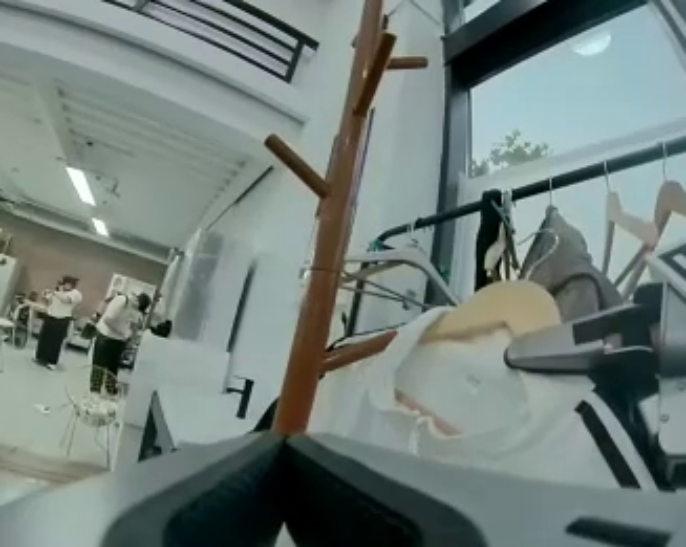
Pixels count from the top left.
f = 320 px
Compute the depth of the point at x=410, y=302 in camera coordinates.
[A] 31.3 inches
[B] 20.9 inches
A
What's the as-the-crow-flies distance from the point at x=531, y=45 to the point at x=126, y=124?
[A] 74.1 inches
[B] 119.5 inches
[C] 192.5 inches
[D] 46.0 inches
B
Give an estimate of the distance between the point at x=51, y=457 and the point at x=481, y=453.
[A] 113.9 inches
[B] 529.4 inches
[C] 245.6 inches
A
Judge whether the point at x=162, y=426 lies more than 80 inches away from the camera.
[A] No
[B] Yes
A
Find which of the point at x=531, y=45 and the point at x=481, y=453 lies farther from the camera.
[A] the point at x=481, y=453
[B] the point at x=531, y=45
B
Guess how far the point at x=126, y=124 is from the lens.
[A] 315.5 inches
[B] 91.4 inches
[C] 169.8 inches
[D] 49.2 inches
B
